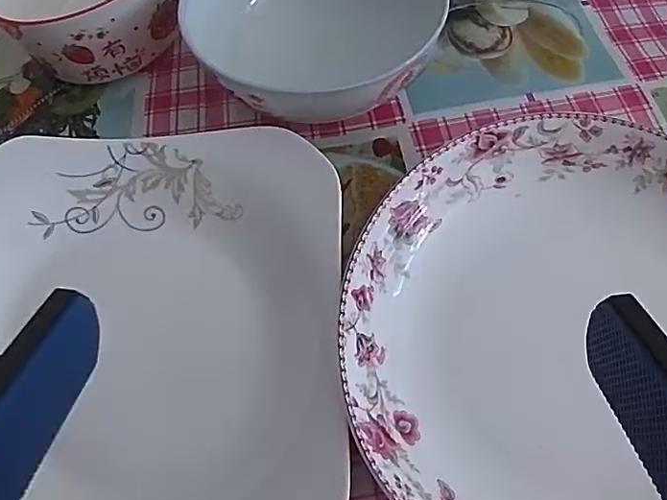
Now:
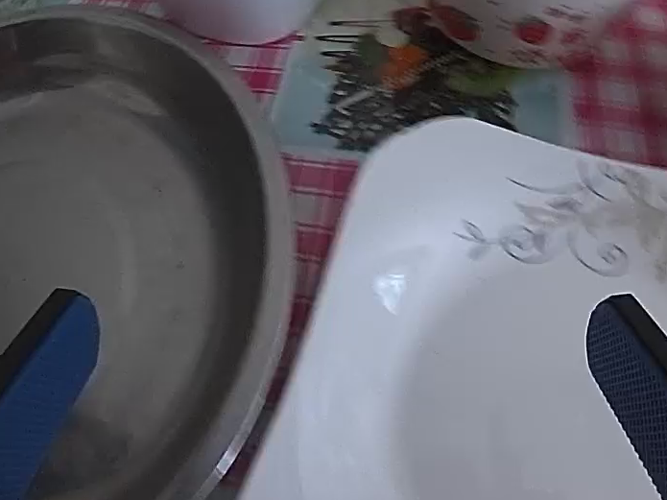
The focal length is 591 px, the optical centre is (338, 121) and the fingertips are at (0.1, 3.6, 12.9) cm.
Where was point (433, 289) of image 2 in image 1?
[19, 268]
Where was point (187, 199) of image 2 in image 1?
out of view
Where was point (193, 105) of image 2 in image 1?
out of view
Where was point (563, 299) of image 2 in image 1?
[118, 255]
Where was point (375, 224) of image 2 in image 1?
out of view
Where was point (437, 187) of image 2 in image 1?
[7, 193]
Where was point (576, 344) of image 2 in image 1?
[126, 289]
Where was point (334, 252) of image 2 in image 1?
out of view
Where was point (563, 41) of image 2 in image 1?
[109, 54]
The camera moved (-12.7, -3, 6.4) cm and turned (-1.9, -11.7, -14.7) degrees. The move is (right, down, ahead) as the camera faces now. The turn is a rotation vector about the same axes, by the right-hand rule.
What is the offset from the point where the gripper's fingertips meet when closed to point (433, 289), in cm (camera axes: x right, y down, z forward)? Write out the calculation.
Match in image 1: (19, 268)
Lens distortion: too large to triangulate
Depth by eye ≈ 17.8 cm
Right of the camera ≈ 3.0 cm
Down from the camera ≈ 5.2 cm
From the fingertips = (right, down, depth) − fingertips = (3.0, 5.2, 17.8) − (0.1, 3.6, 12.9) = (2.9, 1.6, 4.9) cm
Would the fingertips close on that exact spot? no
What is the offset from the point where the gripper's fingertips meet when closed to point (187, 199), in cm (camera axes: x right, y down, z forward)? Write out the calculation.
Match in image 1: out of view, so can't triangulate
Depth by eye ≈ 21.4 cm
Right of the camera ≈ -5.6 cm
Down from the camera ≈ 2.9 cm
From the fingertips = (right, down, depth) − fingertips = (-5.6, 2.9, 21.4) − (0.1, 3.6, 12.9) = (-5.7, -0.7, 8.5) cm
Would the fingertips close on that exact spot? no
